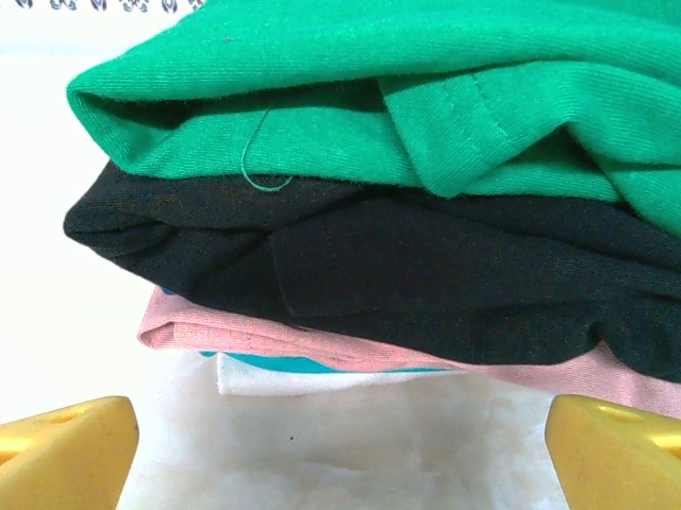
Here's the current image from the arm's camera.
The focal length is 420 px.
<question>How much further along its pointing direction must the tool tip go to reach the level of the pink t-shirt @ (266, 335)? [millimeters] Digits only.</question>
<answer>41</answer>
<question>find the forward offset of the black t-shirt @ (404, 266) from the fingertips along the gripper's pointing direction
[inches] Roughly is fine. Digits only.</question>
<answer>1</answer>
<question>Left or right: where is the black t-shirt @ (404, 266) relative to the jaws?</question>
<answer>right</answer>
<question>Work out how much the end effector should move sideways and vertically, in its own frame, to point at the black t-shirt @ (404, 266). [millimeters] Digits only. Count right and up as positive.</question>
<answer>(16, 25)</answer>
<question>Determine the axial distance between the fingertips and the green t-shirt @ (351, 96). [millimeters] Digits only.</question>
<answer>40</answer>
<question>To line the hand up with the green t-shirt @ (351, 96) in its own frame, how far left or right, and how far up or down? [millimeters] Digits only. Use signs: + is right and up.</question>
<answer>(2, 64)</answer>
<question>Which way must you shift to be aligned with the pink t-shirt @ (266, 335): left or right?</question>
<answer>left</answer>
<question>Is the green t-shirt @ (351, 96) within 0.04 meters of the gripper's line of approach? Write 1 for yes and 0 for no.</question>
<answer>0</answer>
